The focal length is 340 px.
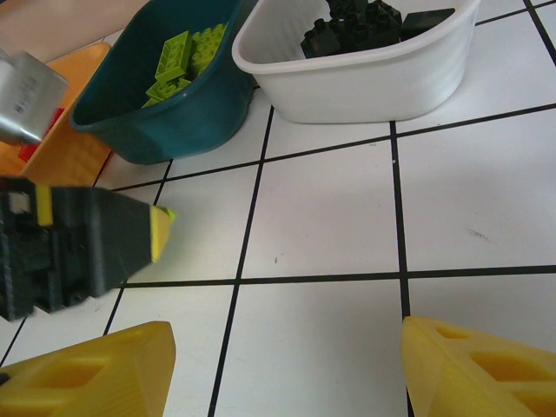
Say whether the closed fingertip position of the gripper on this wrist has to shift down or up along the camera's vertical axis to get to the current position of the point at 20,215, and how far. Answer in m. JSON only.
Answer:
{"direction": "up", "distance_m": 0.033}

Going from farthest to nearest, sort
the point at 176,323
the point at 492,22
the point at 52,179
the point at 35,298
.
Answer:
the point at 52,179, the point at 492,22, the point at 176,323, the point at 35,298

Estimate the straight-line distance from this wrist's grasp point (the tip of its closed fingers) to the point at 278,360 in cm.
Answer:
9.7

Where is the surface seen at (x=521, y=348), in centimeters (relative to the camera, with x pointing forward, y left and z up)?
(7.0, -5.0, -2.8)

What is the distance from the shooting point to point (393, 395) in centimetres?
15.1

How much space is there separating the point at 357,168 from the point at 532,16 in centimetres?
16.7

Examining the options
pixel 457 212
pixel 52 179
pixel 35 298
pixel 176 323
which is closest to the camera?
pixel 35 298

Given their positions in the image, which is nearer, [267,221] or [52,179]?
[267,221]

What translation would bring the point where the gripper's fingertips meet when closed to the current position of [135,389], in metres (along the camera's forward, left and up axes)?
(-0.021, 0.032, -0.003)

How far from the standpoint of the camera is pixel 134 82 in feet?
1.242

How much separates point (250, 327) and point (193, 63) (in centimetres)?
28.9

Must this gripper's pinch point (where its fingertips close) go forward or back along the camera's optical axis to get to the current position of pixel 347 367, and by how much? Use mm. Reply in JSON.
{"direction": "forward", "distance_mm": 71}

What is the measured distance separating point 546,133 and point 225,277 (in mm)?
205

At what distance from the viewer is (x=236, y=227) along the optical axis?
243 millimetres

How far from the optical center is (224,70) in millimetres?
261

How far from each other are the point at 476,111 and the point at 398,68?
66mm

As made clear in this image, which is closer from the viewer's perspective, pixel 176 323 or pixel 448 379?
pixel 448 379

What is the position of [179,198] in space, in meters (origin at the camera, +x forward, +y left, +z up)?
(0.287, 0.082, 0.011)

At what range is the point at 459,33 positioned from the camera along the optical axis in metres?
0.179

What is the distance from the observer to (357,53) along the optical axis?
188 millimetres

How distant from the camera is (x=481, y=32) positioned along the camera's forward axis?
25.1cm

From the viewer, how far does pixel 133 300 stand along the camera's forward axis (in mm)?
245

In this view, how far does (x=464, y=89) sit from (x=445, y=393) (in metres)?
0.219

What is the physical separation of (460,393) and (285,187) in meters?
0.191

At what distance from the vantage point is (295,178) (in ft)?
0.806

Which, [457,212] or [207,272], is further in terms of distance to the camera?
[207,272]

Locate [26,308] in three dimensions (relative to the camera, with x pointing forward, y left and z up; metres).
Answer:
(0.157, 0.116, -0.045)
